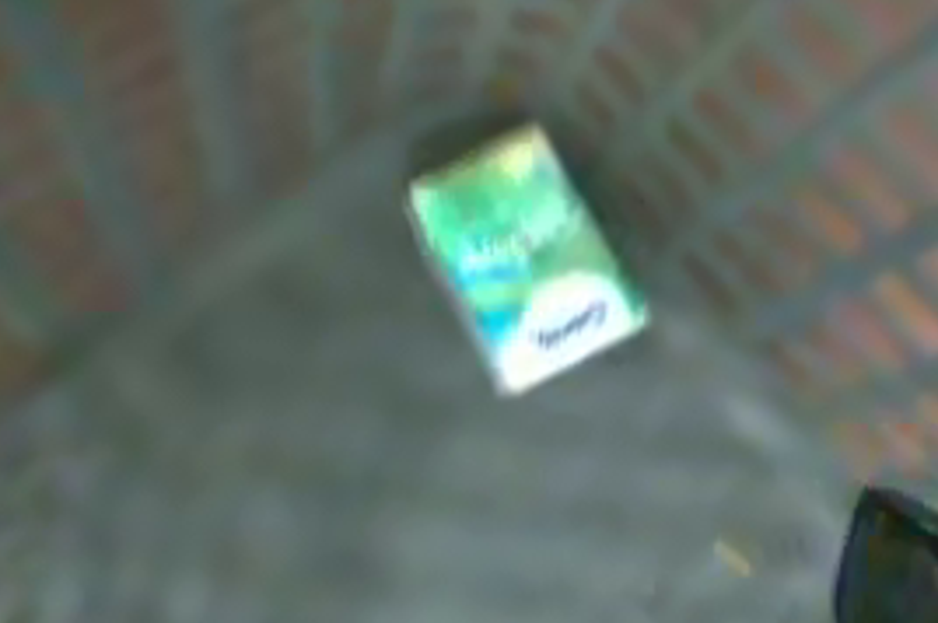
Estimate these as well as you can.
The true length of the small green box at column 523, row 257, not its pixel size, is 8 centimeters.
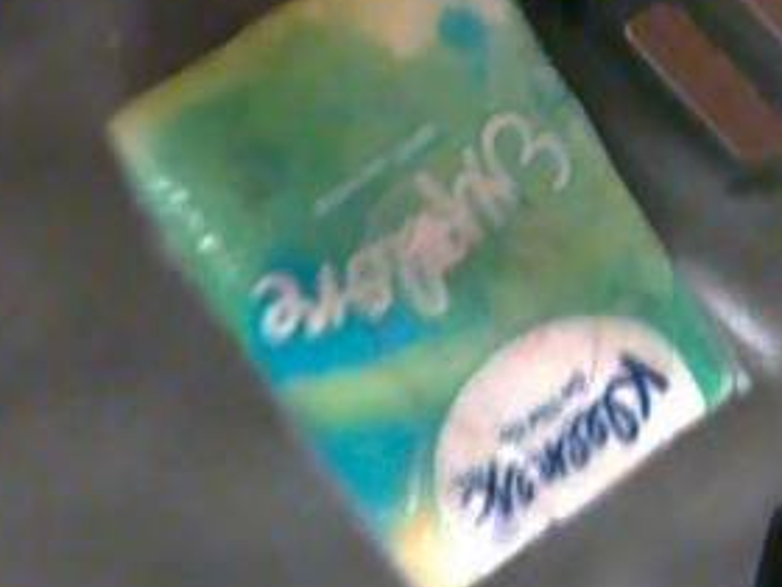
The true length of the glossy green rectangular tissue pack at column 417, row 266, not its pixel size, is 7 centimeters.
